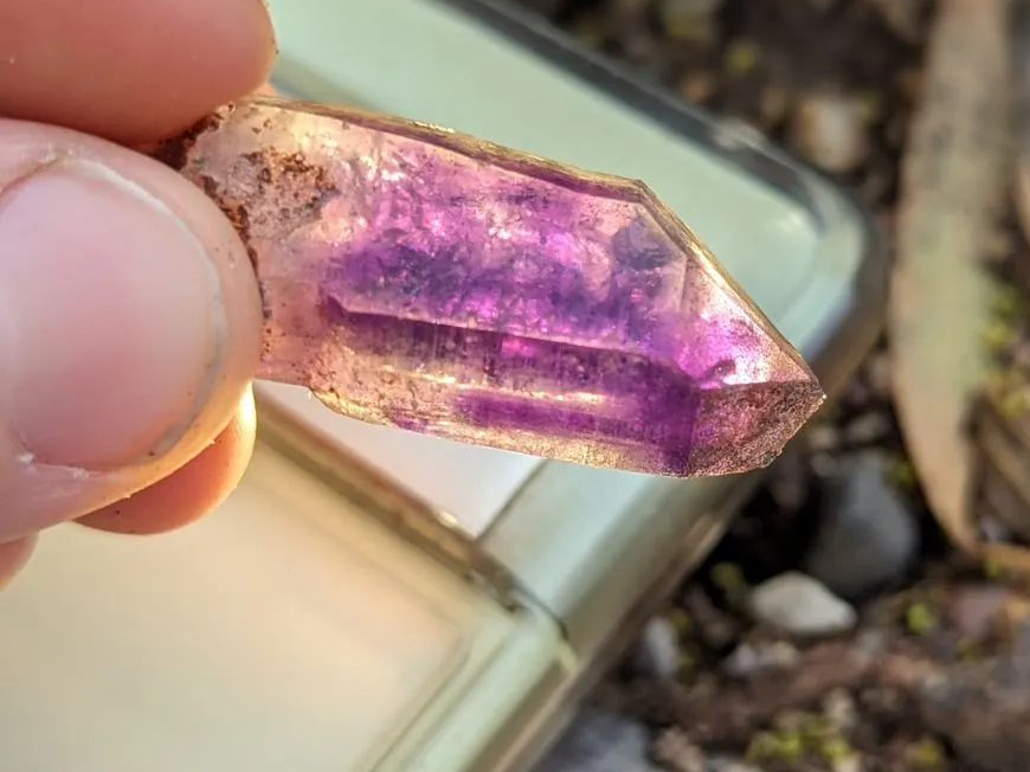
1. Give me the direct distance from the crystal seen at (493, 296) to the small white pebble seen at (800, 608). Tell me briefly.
5.2 cm
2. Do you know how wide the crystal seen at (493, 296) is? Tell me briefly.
About 1.8 cm across.
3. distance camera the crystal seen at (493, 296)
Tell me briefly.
14.3 cm, roughly.
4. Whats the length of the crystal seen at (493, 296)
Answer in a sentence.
I'd say 4.2 cm.
